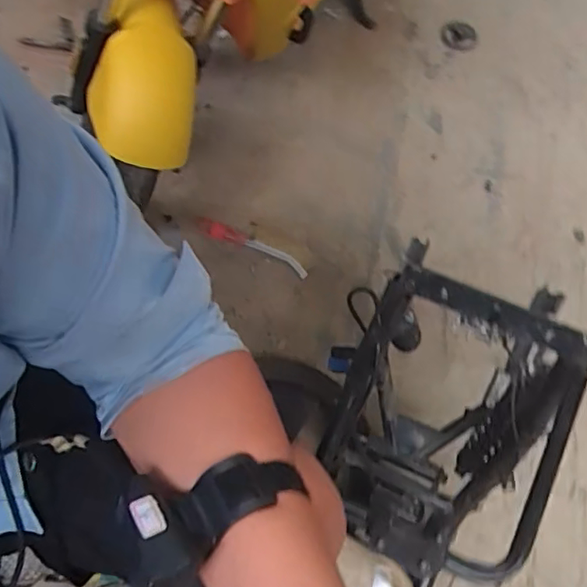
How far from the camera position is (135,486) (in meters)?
0.341

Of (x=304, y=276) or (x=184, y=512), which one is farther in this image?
(x=304, y=276)

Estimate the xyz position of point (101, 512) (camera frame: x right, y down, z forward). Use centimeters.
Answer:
(-13.3, 15.1, 40.9)

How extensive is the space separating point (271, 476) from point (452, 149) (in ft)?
3.321

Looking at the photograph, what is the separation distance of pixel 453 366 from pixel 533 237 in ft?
1.030

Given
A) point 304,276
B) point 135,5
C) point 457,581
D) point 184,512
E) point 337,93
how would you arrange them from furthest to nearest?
point 337,93
point 304,276
point 457,581
point 135,5
point 184,512

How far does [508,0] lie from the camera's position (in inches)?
50.45

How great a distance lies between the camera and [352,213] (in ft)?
3.797

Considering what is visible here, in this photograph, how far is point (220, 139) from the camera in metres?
1.199

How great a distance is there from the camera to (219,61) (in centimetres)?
120.8

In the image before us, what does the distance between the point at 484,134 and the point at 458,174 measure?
0.102 meters

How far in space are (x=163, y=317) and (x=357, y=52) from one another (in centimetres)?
106.4

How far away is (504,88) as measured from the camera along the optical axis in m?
1.229

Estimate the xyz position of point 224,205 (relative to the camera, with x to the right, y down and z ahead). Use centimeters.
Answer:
(-13.4, -17.1, 115.4)

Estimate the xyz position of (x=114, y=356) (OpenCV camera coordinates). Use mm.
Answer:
(-110, 39, 364)

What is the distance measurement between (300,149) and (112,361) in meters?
0.891

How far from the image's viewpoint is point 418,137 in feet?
3.980

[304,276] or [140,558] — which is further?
[304,276]

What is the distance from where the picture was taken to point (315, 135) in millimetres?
1195

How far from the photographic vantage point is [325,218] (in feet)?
3.772

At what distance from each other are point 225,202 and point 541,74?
28.74 inches

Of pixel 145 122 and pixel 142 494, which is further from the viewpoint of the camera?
pixel 145 122

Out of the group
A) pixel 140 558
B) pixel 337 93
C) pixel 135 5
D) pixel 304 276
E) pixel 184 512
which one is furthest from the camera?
pixel 337 93
